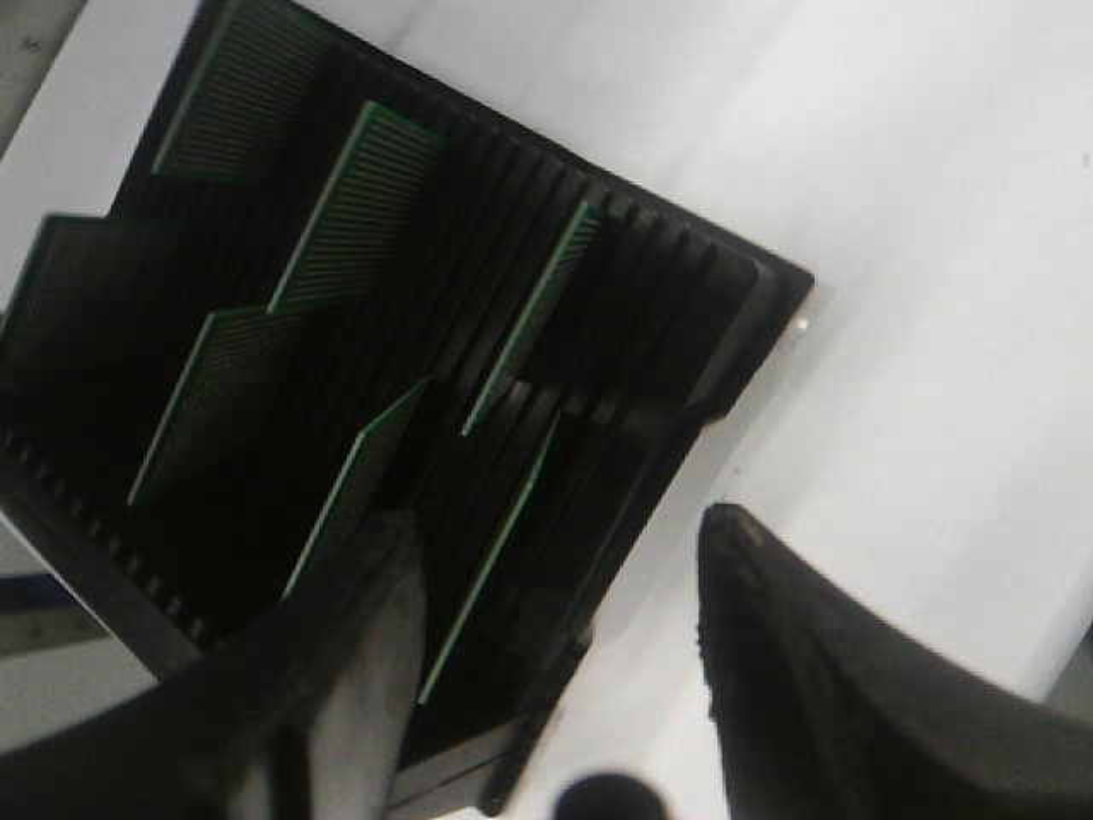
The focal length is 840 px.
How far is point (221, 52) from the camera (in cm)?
24.9
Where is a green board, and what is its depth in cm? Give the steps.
Position in the image: (388, 158)
Edges: (319, 302), (405, 120)
Apparent size = √((405 - 319)² + (302 - 120)²) = 201 px
Real size ≈ 5.8 cm
Depth = focal length × real size / apparent size = 840 × 5.8 / 201 = 24.2 cm
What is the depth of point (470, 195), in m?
0.279
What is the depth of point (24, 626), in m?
0.734
